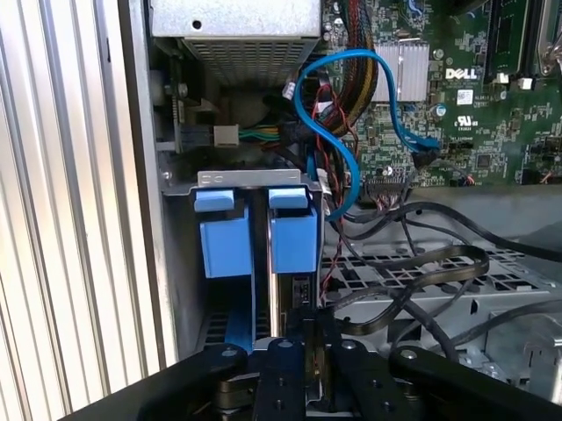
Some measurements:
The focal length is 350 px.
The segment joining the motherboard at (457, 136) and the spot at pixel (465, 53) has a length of 6.5 cm.
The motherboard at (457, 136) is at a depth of 29.3 cm.
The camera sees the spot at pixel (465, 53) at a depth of 27.7 cm.
